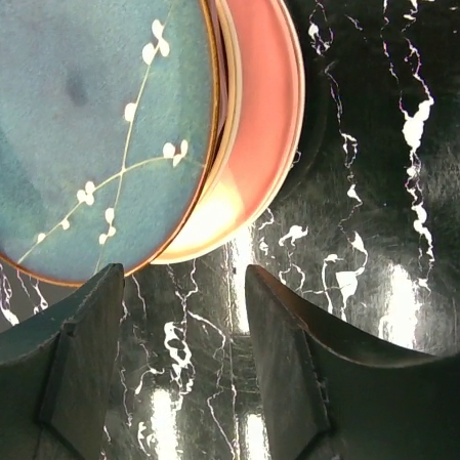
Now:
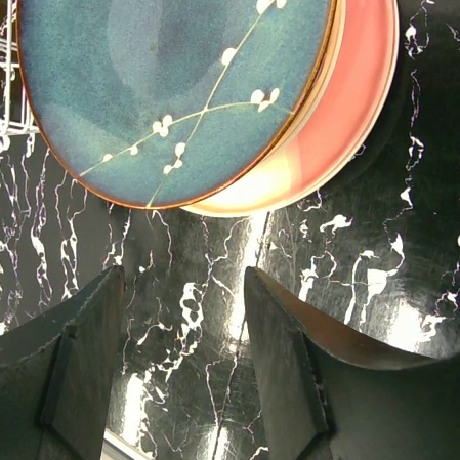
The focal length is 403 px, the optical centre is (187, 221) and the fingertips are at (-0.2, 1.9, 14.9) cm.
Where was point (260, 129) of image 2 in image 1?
[180, 186]
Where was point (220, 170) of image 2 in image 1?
[153, 233]
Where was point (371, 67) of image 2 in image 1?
[279, 80]
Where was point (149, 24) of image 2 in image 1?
[43, 93]
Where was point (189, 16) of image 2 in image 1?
[80, 78]
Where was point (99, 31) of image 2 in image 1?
out of view
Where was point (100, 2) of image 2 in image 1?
out of view
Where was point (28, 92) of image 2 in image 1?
out of view
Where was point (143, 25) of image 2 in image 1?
[39, 94]
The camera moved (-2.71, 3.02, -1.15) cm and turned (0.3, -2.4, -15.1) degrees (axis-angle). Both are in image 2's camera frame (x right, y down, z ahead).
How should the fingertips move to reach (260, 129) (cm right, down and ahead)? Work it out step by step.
In image 1: (180, 186)
Lens distortion: small
Without the rotation = (180, 186) rotated by (-0.3, 2.4, 15.1) degrees = (206, 190)
Disparity in y = 190 - 129 = 61 px
Pixels from centre = 190 - 221 = -31 px
Depth = (focal length × move down - pixels from centre × move ahead) / disparity = (403 × 3.02 - (-31) × (-1.15)) / 61 = (1217.06 - 35.65) / 61 = 1181.41 / 61 = 19.4 cm
Right of the camera = (x - centre x) × depth / focal length = (260 - 187) × 19.4 / 403 = 3.5 cm
Down from the camera = (y - centre y) × depth / focal length = (129 - 221) × 19.4 / 403 = -4.4 cm
From the fingertips = (right, down, depth) - fingertips = (3.5, -4.4, 19.4) - (-0.2, 1.9, 14.9) = (3.7, -6.3, 4.5) cm
Between the fingers? no
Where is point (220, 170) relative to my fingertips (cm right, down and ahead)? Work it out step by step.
In image 1: (153, 233)
Lens distortion: small
Without the rotation = (153, 233) rotated by (-0.3, 2.4, 15.1) degrees = (168, 228)
Disparity in y = 228 - 170 = 58 px
Pixels from centre = 228 - 221 = 7 px
Depth = (focal length × move down - pixels from centre × move ahead) / disparity = (403 × 3.02 - 7 × (-1.15)) / 58 = (1217.06 - (-8.05)) / 58 = 1225.11 / 58 = 21.1 cm
Right of the camera = (x - centre x) × depth / focal length = (220 - 187) × 21.1 / 403 = 1.7 cm
Down from the camera = (y - centre y) × depth / focal length = (170 - 221) × 21.1 / 403 = -2.7 cm
From the fingertips = (right, down, depth) - fingertips = (1.7, -2.7, 21.1) - (-0.2, 1.9, 14.9) = (1.9, -4.6, 6.2) cm
Between the fingers? no
